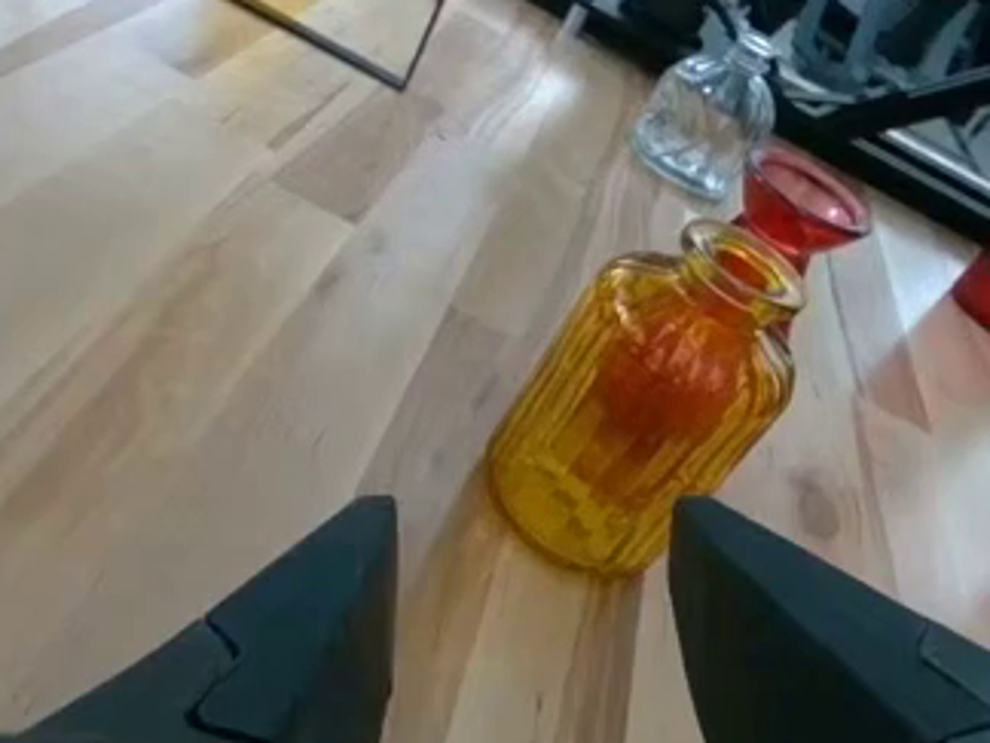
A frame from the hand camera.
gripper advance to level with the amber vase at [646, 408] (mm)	137
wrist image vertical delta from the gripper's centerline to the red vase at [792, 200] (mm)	up by 4
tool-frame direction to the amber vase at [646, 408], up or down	down
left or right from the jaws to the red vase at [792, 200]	right
